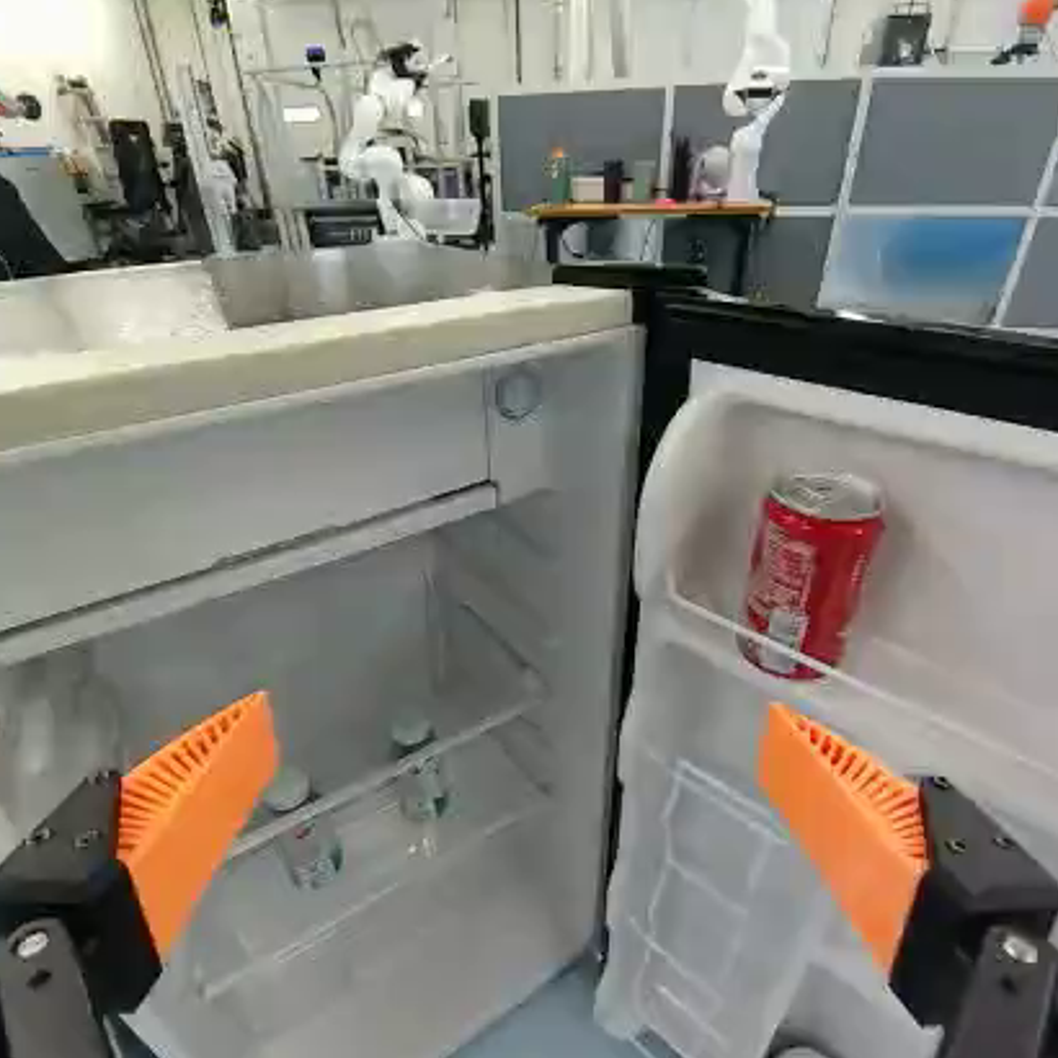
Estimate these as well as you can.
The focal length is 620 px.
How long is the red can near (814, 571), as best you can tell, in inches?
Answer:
Roughly 4.2 inches.
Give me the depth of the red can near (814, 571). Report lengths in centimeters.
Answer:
The depth is 29.8 centimeters.
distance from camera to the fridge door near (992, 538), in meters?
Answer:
Around 0.286 meters.
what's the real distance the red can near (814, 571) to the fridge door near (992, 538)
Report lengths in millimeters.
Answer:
81 millimeters or so.
